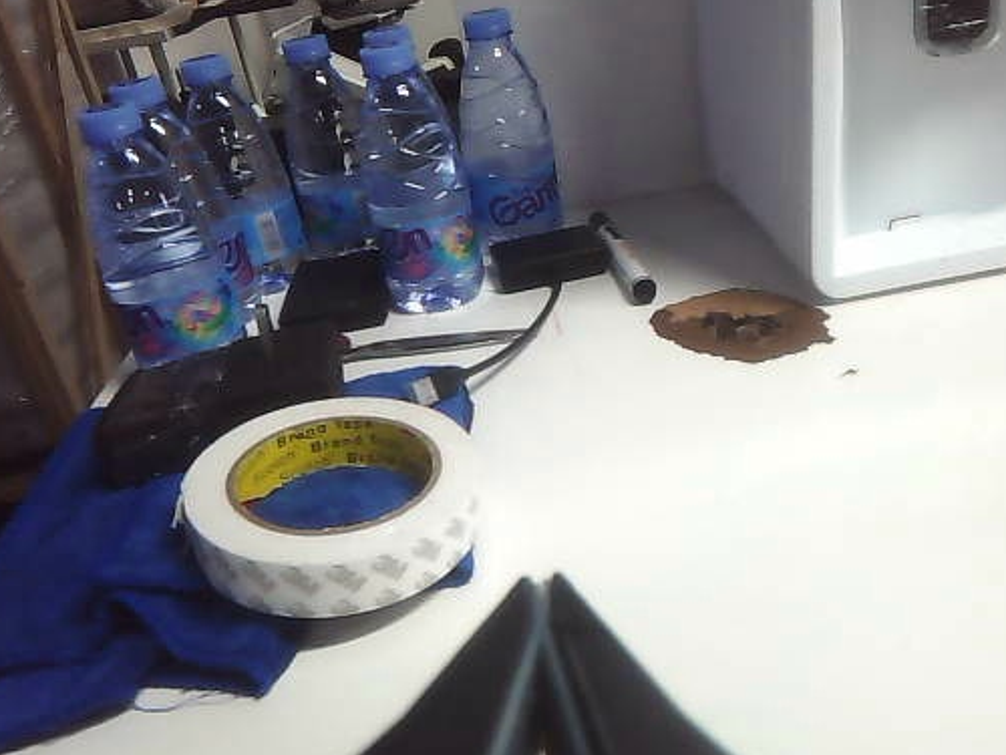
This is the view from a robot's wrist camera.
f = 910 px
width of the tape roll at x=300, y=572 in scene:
11.3 centimeters
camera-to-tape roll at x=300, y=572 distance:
33.1 centimeters
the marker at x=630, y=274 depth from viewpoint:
57.9 centimeters
